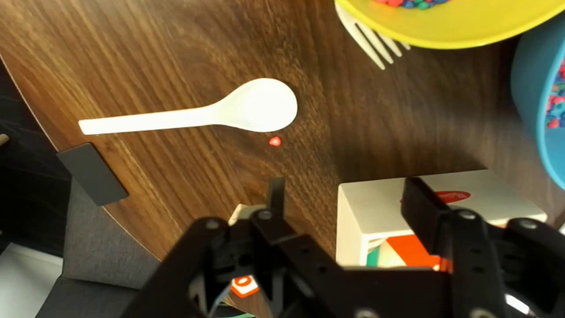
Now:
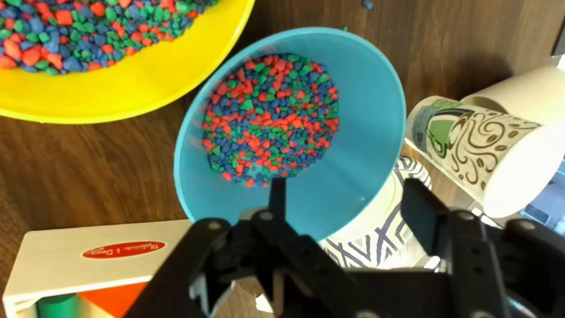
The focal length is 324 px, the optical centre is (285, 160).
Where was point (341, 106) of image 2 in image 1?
out of view
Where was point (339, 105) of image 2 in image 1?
out of view
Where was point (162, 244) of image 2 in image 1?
[468, 194]
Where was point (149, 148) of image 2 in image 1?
[452, 92]
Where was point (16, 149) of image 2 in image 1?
[344, 104]
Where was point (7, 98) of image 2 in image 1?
[414, 29]
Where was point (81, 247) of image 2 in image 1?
[394, 196]
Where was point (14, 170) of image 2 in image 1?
[339, 125]
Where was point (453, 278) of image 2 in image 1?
on the gripper
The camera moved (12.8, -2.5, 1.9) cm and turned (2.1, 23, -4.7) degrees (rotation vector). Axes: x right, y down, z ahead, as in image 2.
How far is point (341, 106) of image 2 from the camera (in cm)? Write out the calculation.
In image 1: out of view, so can't triangulate
Depth by eye: about 28.8 cm
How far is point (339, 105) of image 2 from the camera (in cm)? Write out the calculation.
In image 1: out of view, so can't triangulate
Depth by eye: about 28.8 cm
